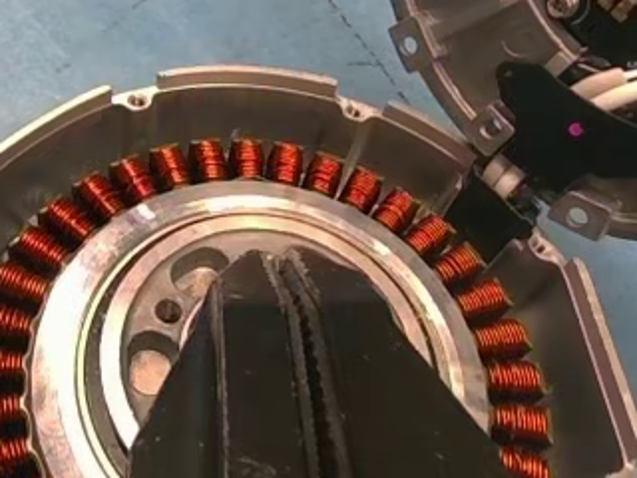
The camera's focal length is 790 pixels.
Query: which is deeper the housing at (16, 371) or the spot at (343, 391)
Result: the housing at (16, 371)
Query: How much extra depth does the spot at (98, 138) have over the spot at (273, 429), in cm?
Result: 5.5 cm
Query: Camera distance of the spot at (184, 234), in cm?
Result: 11.6 cm
